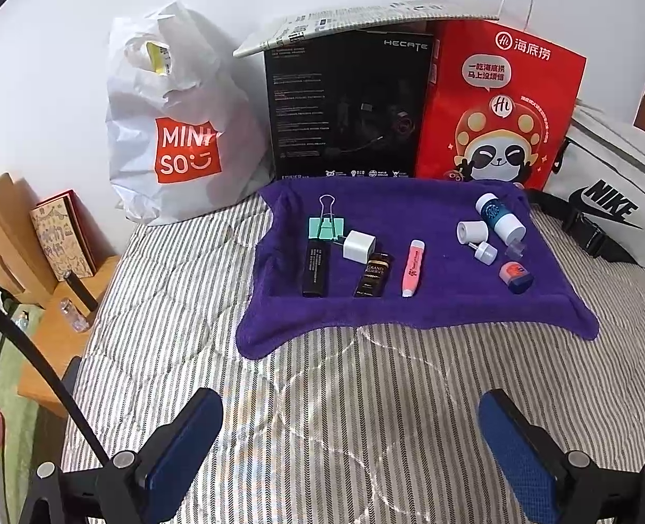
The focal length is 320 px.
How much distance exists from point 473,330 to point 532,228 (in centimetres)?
18.1

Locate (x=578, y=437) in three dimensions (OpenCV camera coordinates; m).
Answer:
(0.243, 0.160, 0.195)

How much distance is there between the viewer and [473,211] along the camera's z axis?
417 mm

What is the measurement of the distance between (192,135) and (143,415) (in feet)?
0.998

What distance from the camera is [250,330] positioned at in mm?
284

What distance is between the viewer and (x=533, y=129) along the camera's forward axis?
367 millimetres

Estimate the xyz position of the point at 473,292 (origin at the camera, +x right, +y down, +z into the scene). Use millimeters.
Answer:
(165, 31, 321)

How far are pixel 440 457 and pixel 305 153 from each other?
40.5 cm

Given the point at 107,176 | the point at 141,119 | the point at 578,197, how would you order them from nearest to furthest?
the point at 141,119 < the point at 578,197 < the point at 107,176

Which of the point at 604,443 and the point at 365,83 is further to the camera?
the point at 365,83

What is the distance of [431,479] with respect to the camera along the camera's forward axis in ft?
0.650

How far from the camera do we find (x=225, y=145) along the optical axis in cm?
35.6

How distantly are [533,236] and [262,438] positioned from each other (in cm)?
39.2

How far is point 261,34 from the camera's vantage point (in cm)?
30.7

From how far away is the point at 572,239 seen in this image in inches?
15.45

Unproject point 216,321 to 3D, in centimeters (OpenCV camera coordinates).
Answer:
(-11.2, 6.0, 32.0)

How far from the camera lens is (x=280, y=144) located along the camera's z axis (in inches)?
16.85

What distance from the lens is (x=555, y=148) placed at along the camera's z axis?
384mm

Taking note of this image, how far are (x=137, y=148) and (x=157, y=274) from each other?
0.554 ft

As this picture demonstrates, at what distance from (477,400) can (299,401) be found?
0.160 meters

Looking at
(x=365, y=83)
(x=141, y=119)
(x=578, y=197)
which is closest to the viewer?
(x=141, y=119)

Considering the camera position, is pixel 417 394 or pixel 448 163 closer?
pixel 417 394
